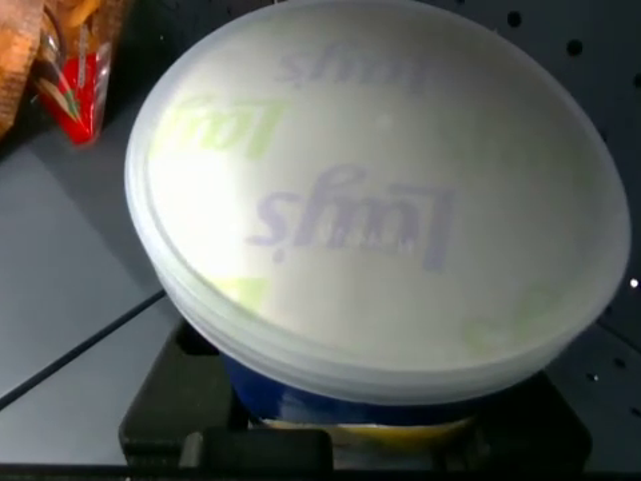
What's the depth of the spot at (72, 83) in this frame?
12.6 inches

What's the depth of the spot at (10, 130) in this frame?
13.6 inches

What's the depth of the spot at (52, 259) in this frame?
11.2 inches

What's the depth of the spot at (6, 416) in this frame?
8.9 inches

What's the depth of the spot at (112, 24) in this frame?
12.6 inches

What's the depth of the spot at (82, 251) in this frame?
11.4 inches

